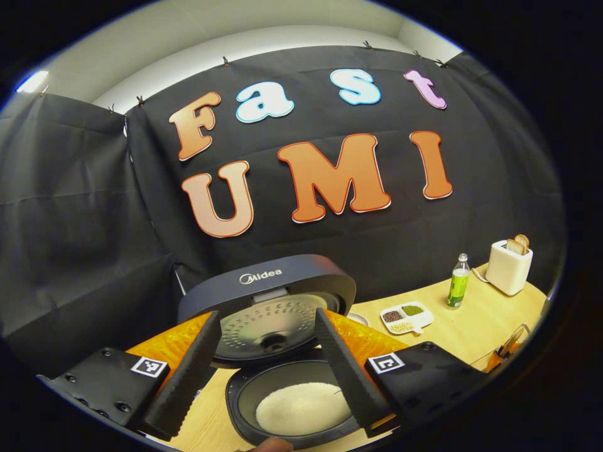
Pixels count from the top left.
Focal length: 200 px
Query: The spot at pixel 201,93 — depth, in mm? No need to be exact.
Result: 694 millimetres
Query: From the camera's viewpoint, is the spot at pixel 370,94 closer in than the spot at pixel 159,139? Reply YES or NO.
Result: YES
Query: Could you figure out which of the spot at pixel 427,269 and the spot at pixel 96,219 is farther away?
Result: the spot at pixel 427,269
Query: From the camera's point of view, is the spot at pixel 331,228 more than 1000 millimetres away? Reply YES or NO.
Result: NO
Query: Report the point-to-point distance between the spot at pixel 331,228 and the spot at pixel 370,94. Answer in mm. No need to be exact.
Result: 643 millimetres
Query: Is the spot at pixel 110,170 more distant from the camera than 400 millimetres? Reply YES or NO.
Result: YES
